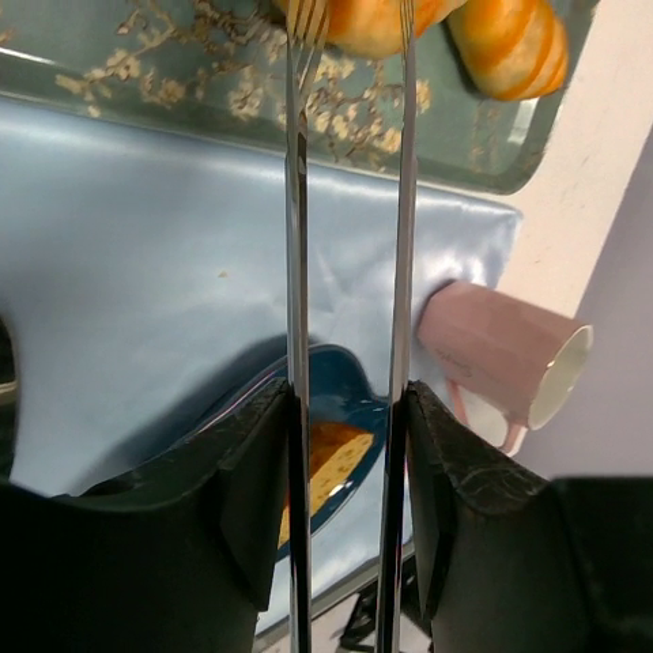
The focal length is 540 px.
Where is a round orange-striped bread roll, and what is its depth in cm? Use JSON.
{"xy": [512, 41], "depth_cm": 29.4}
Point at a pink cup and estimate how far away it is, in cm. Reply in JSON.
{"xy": [518, 354], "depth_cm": 35.8}
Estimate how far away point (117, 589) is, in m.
0.06
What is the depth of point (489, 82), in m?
0.32
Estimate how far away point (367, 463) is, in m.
0.39
